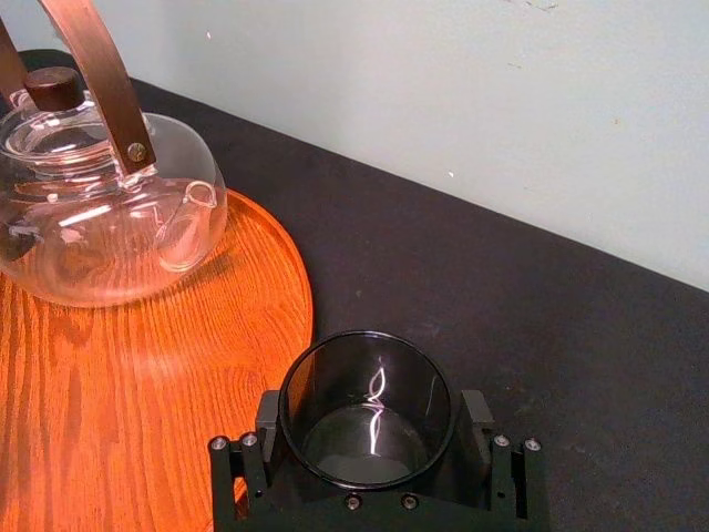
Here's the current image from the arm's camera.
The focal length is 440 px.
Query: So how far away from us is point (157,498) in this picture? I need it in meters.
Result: about 0.190m
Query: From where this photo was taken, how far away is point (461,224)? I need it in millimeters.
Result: about 333mm
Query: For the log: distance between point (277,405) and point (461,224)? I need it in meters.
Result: about 0.218m
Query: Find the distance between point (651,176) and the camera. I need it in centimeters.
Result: about 25.7cm
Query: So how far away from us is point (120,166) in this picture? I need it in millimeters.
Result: about 221mm
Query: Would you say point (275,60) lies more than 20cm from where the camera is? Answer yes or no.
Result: yes
